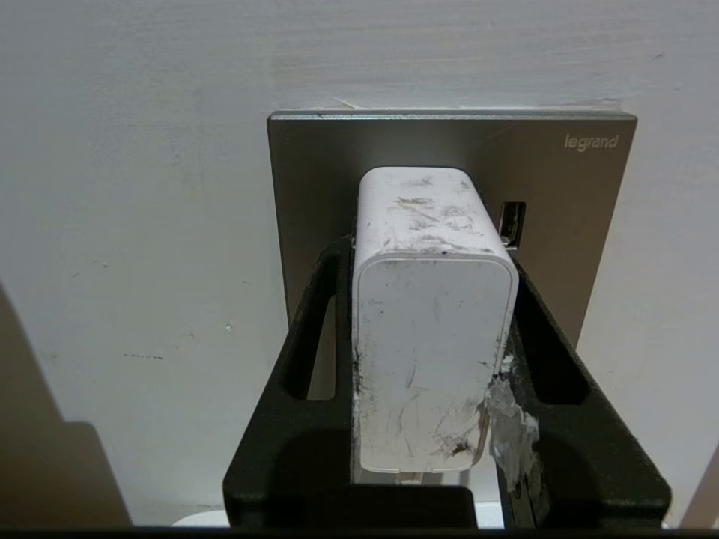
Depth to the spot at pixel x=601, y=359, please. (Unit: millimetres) Approximately 159mm.
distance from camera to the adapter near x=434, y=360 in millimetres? Roughly 97mm.
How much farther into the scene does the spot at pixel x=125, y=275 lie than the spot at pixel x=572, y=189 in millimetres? 24mm more distance.
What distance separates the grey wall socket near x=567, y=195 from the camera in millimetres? It's 123mm away.
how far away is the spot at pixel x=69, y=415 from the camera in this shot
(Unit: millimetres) About 175mm.
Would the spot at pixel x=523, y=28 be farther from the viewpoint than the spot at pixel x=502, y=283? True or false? True.
